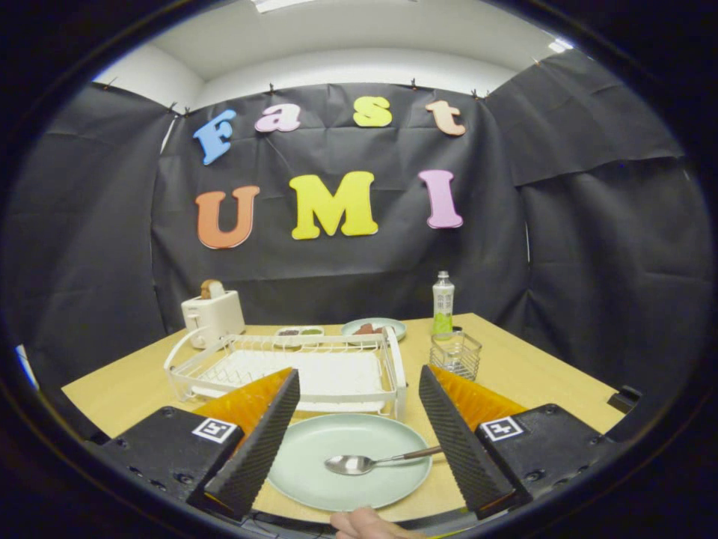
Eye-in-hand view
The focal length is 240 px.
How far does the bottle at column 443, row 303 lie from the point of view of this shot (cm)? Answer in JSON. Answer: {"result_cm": 60.3}
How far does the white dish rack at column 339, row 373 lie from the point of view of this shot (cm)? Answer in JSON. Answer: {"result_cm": 44.7}
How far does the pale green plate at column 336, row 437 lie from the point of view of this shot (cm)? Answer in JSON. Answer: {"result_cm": 24.5}
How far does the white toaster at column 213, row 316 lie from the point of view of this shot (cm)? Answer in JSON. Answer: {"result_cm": 55.5}
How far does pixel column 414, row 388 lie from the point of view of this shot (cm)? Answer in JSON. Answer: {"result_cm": 38.1}
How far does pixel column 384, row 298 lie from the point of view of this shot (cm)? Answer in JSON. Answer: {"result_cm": 93.6}
